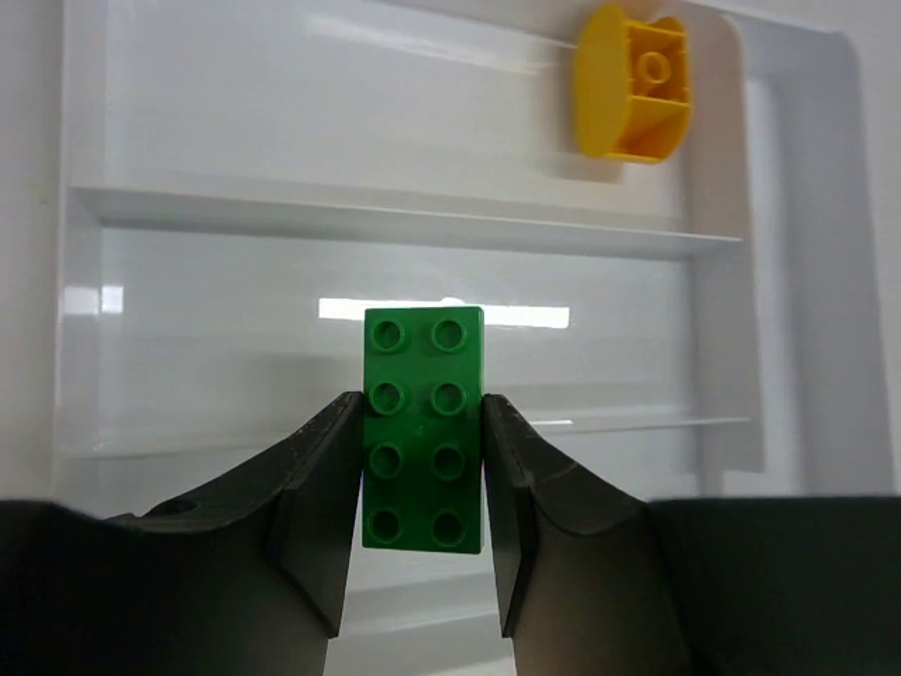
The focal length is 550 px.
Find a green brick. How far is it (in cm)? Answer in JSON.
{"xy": [424, 351], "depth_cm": 14.1}
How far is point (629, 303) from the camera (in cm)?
26.0
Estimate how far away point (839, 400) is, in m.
0.277
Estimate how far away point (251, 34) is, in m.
0.210
